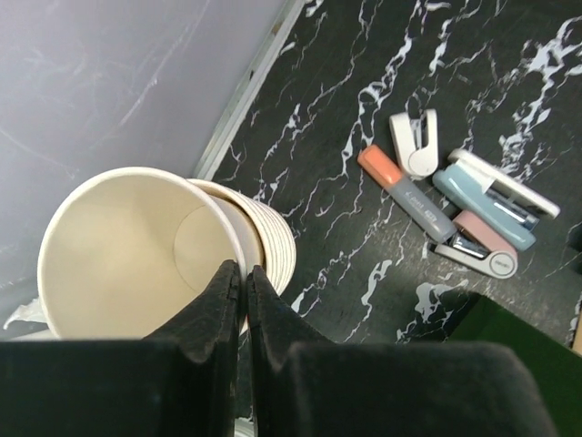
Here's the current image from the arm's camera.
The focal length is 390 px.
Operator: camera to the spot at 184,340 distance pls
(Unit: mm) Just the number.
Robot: 75
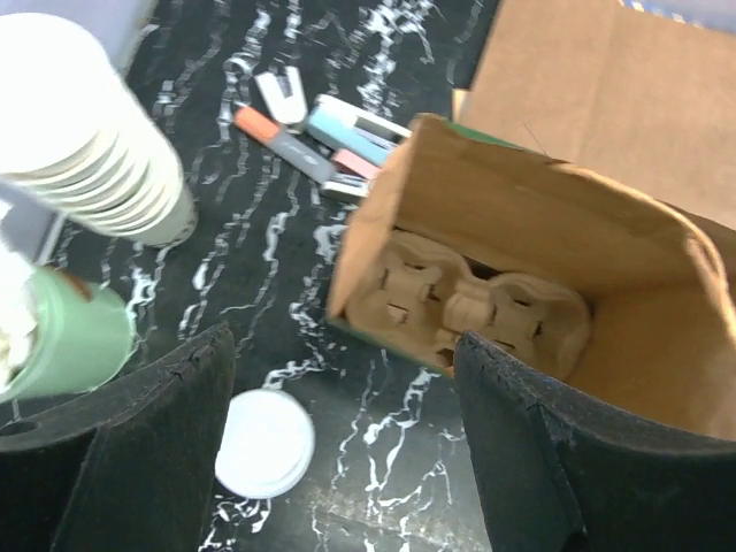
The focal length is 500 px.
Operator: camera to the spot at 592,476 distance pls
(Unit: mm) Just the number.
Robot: 67
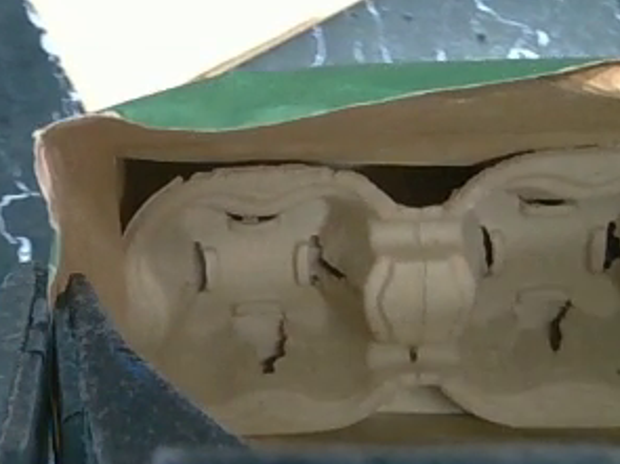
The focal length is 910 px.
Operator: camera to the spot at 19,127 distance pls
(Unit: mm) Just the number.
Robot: 398
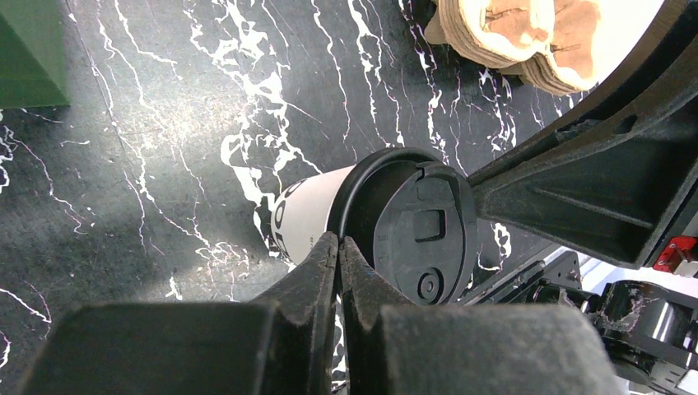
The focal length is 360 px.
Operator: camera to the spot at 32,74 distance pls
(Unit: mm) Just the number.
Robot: 120
